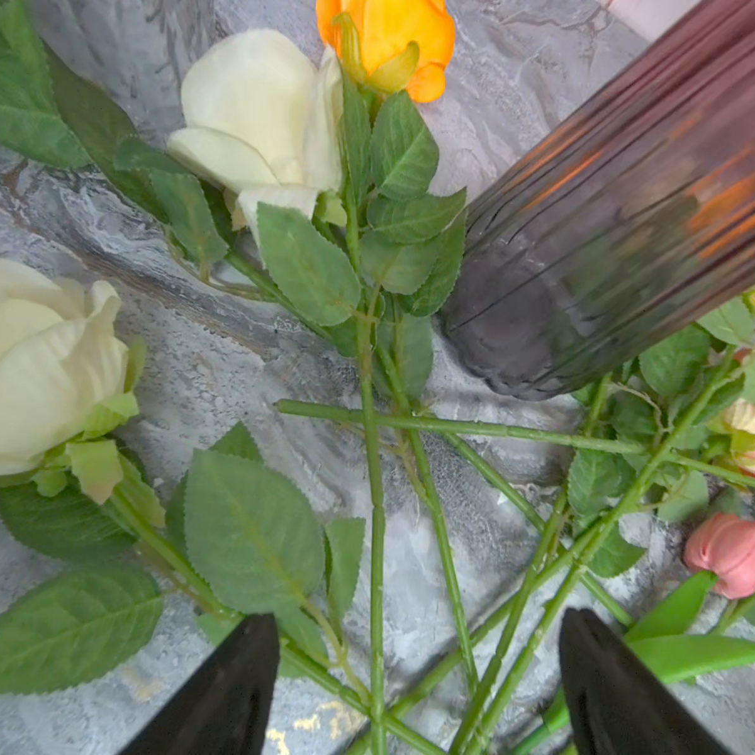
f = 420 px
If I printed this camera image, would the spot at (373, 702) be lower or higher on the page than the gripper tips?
lower
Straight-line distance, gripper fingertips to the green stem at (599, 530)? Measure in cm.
13.5 cm
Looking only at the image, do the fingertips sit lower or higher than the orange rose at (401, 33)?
lower
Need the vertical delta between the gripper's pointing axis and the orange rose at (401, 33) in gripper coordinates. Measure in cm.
up by 13.4 cm
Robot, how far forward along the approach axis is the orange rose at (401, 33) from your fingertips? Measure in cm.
16.7 cm
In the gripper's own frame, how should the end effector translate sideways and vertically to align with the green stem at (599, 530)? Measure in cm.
right by 8.5 cm; down by 5.9 cm
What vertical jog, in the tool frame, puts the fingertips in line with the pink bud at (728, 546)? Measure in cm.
down by 8.8 cm
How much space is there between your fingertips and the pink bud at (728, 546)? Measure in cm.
21.7 cm
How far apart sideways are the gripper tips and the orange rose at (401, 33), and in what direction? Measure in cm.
left by 0.7 cm
